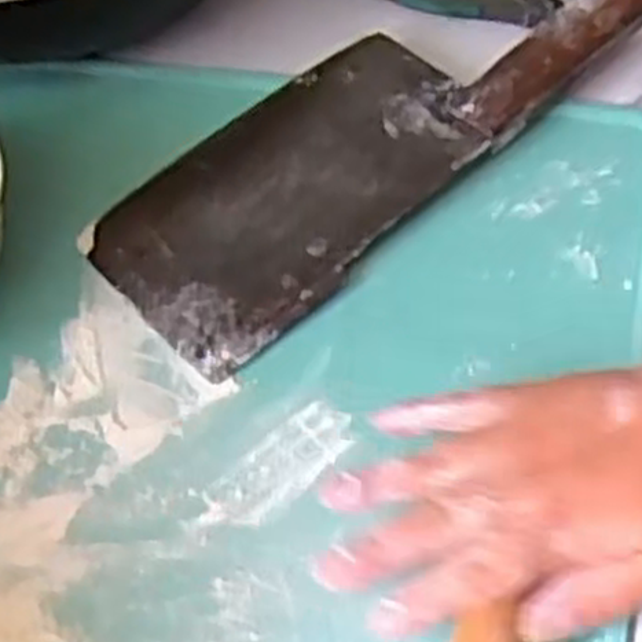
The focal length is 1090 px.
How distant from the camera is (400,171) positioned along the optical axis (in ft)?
1.680

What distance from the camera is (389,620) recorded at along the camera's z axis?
0.368m

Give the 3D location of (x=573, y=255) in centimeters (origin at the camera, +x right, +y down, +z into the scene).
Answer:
(11.2, -2.9, 47.9)

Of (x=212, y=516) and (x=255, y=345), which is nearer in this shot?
(x=212, y=516)

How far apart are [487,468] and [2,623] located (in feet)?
0.621

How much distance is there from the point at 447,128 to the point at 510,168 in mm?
36

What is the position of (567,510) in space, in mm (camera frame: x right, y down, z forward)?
(83, 64, 359)

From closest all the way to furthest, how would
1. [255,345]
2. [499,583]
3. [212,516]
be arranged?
[499,583], [212,516], [255,345]

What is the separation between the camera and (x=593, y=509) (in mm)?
358

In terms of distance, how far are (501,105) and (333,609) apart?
0.810 ft

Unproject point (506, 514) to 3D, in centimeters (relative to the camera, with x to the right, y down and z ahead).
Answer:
(6.3, 6.6, 36.5)

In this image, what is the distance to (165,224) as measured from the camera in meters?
0.514

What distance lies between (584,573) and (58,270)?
0.283 metres

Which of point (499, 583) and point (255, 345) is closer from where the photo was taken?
point (499, 583)

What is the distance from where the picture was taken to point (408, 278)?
0.473 meters

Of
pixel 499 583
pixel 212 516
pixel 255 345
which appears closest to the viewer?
pixel 499 583

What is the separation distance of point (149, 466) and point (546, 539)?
0.167 m

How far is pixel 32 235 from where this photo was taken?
0.516 metres

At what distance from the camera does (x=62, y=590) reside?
1.352 feet

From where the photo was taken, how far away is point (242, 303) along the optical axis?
481mm

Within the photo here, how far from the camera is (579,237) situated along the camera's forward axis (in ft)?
1.587

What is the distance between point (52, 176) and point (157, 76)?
0.093m
